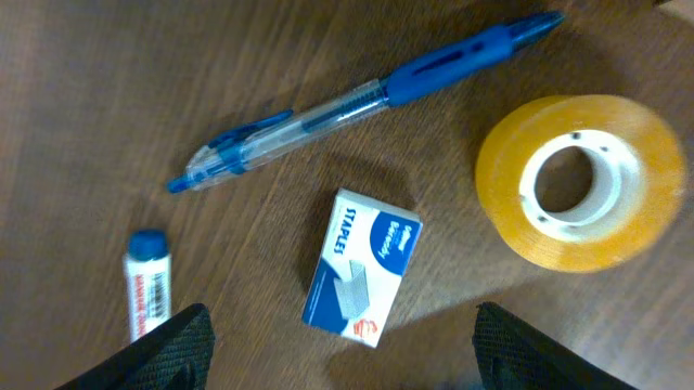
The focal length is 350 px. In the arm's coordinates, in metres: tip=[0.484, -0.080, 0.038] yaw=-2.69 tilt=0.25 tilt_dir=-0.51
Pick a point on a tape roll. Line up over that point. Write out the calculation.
Tape roll: pixel (577, 239)
Where the gripper would land: (357, 270)
Error right in the image ≈ 0.070 m
Error up in the image ≈ 0.016 m
Image right, in the arm's axes = (cos(yaw), sin(yaw)) = (cos(-2.69), sin(-2.69)) = (-0.900, -0.436)
Image up, in the arm's axes = (-sin(yaw), cos(yaw)) = (0.436, -0.900)
Move = error right * image right + error up * image up = 0.070 * (-0.900, -0.436) + 0.016 * (0.436, -0.900) = (-0.056, -0.045) m
Goal = tip + move = (0.484, -0.080) + (-0.056, -0.045) = (0.428, -0.125) m
Length of the move = sqrt((-0.056)^2 + (-0.045)^2) = 0.072 m
Lined up already (within 0.02 m)? 0.072 >= 0.02, so no
